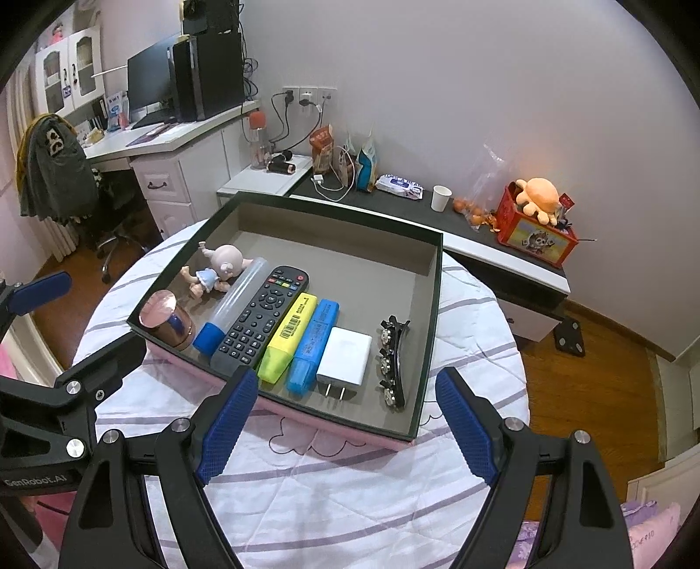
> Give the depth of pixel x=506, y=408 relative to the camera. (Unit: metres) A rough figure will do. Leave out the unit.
0.23
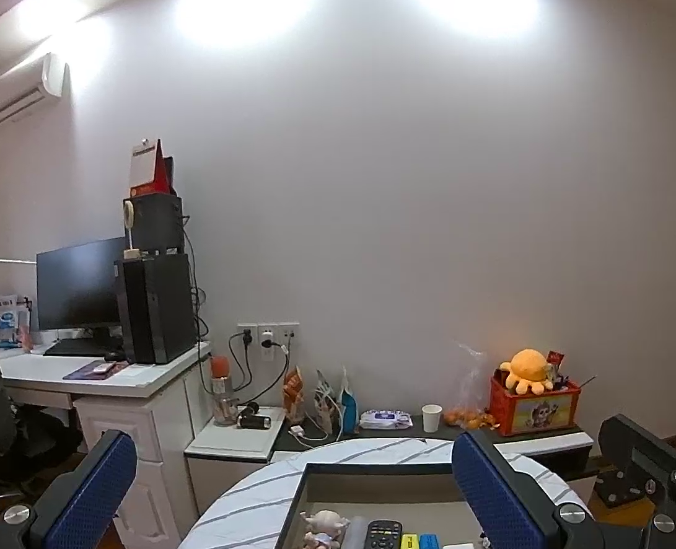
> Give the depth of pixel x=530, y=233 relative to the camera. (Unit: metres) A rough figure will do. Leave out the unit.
1.41
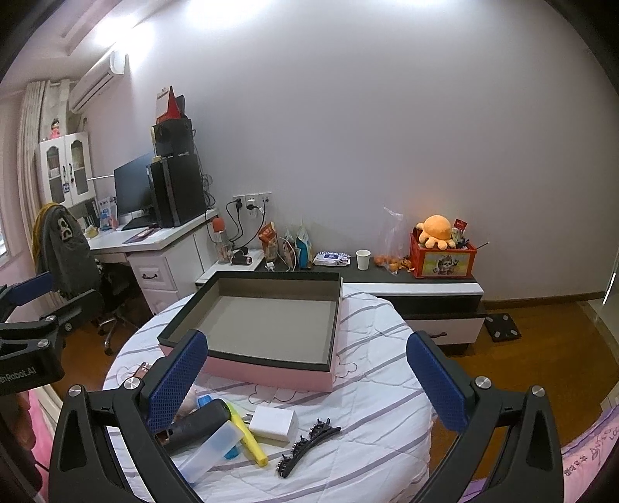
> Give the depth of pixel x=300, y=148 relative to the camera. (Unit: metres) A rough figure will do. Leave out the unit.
1.15
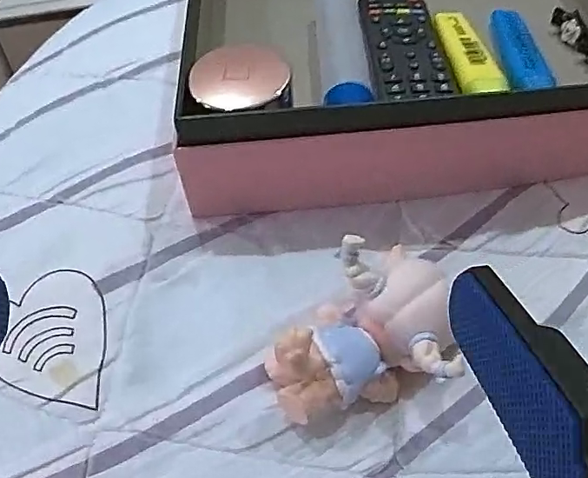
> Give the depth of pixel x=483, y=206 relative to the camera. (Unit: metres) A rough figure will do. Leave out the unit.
0.24
